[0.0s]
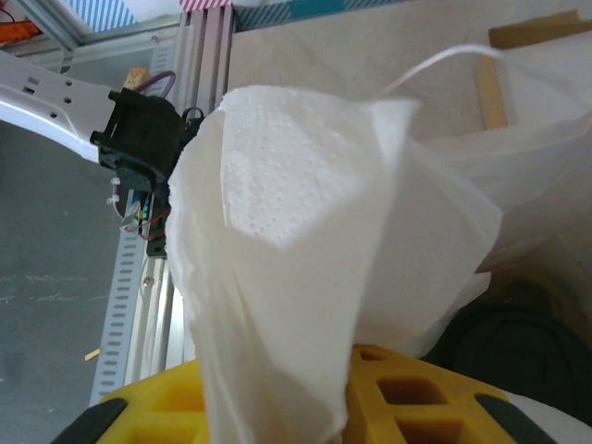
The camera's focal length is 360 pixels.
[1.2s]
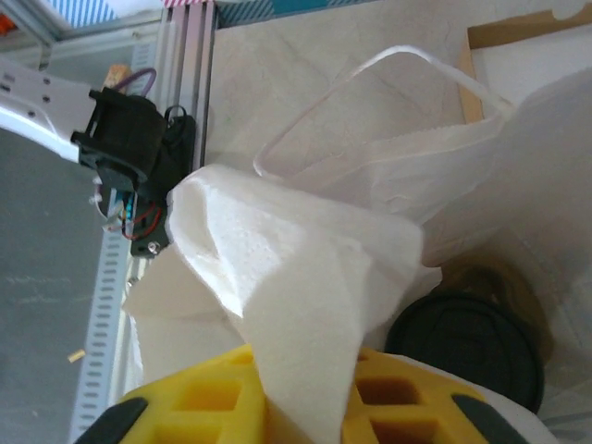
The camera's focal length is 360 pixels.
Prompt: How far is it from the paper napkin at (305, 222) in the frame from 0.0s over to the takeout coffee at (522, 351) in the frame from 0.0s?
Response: about 0.200 m

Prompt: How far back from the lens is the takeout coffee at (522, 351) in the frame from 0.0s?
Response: about 0.202 m

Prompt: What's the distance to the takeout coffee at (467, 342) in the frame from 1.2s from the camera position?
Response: about 0.214 m

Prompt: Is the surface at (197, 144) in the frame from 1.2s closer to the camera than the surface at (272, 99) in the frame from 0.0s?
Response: nope

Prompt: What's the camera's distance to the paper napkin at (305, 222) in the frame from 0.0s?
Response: about 0.066 m

